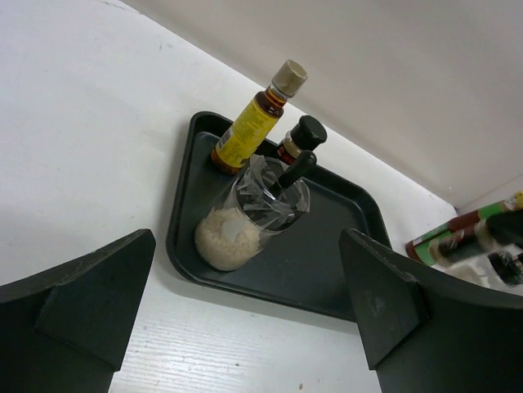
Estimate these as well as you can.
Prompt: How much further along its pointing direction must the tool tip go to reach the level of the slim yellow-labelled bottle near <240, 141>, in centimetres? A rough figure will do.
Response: around 20 centimetres

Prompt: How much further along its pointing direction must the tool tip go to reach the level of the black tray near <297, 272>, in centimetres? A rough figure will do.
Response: around 9 centimetres

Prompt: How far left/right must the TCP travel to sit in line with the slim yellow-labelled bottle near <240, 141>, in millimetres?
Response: 12 millimetres to the left

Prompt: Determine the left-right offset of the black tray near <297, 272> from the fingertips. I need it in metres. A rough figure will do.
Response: 0.05 metres to the right

